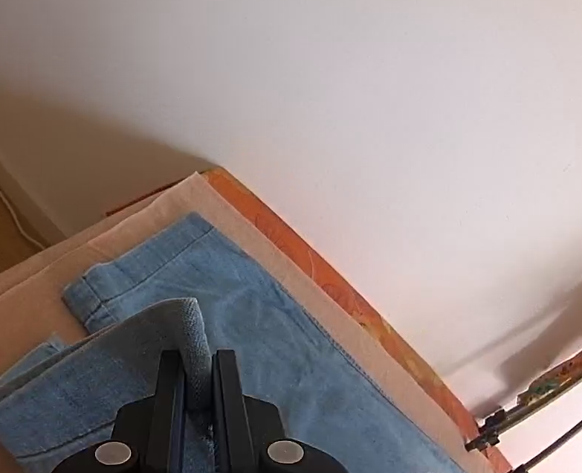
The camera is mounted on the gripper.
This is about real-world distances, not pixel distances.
**Please determine how far apart pixel (355, 167) and pixel (27, 357) are.**
18.3 inches

**In this picture, how far from the camera is pixel (346, 457)?**
14.3 inches

**How far does pixel (60, 105) lie from the point of view of this shot?**
25.9 inches

**Judging by depth only, is pixel (355, 167) nearer to the viewer than pixel (169, 470)? Answer yes or no.**
no

**Which is farther from the spot the photo was taken from, pixel (27, 357) or pixel (525, 169)?**
pixel (525, 169)

**What's the camera's distance to pixel (432, 372)?**
25.9 inches

**Q: distance between pixel (60, 105) and pixel (169, 470)?**
28.7 inches

